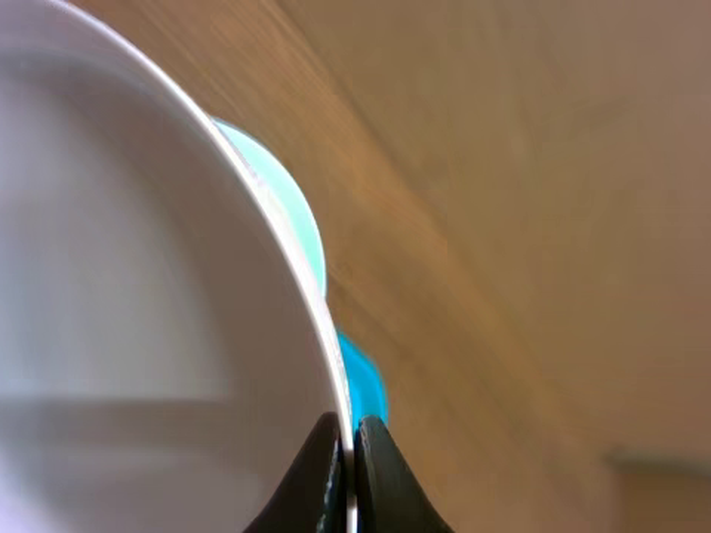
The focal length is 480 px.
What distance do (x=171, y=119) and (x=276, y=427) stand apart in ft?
0.214

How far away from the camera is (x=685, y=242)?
475mm

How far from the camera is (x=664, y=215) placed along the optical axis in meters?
0.459

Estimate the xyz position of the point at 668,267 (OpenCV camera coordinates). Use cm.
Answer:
(33.0, 0.1, 50.8)

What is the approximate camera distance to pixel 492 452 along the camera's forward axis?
516 mm

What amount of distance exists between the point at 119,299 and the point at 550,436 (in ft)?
2.087

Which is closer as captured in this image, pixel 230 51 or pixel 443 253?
pixel 230 51

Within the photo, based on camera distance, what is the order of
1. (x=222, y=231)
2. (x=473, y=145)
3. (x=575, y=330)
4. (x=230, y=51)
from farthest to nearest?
(x=575, y=330)
(x=473, y=145)
(x=230, y=51)
(x=222, y=231)

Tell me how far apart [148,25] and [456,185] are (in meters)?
0.327

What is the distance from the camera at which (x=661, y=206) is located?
452 mm

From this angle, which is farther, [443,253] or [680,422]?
[680,422]

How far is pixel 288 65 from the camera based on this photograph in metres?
0.381

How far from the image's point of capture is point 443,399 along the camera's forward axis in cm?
46.6

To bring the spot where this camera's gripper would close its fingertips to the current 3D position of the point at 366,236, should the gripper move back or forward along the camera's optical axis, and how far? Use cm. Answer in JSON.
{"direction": "forward", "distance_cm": 32.5}

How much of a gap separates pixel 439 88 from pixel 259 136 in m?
0.177

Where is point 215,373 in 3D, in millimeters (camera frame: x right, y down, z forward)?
(-30, 23, 102)

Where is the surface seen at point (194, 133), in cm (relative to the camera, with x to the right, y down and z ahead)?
(-3.1, -2.5, 9.1)

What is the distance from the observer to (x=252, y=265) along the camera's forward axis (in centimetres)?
9.5

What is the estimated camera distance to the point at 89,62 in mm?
94

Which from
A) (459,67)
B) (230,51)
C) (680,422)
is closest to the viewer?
(230,51)

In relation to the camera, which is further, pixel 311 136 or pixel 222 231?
pixel 311 136

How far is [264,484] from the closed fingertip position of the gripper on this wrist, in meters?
0.023

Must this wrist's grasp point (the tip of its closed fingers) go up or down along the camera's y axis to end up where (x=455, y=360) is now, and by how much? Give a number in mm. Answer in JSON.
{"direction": "down", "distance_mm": 61}

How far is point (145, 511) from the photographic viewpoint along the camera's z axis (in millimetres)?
109

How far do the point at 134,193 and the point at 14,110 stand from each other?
3.2 centimetres

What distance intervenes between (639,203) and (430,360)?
0.249 m

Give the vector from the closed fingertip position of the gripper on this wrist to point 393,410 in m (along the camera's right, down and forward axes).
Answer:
(0.034, 0.089, 0.317)
